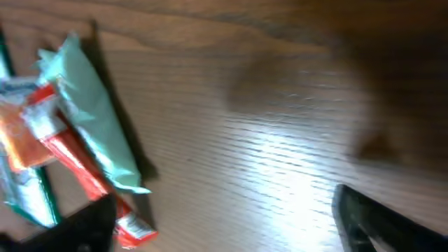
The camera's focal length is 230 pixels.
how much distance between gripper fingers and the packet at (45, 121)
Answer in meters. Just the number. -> 0.134
